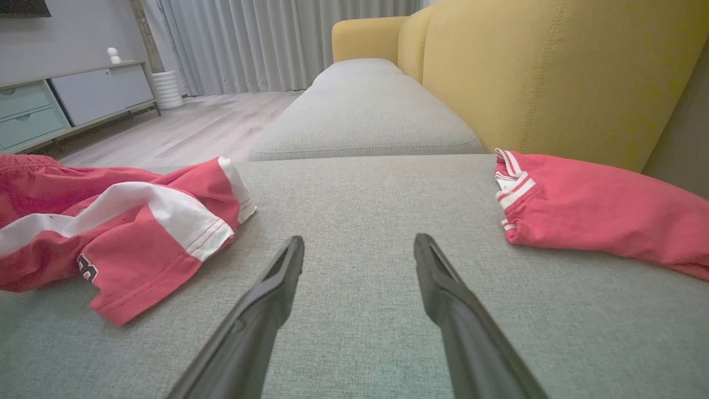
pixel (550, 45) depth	45.4 centimeters.
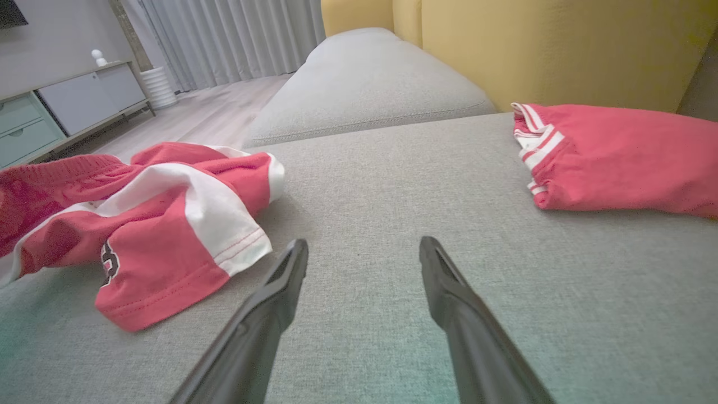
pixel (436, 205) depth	21.8 centimeters.
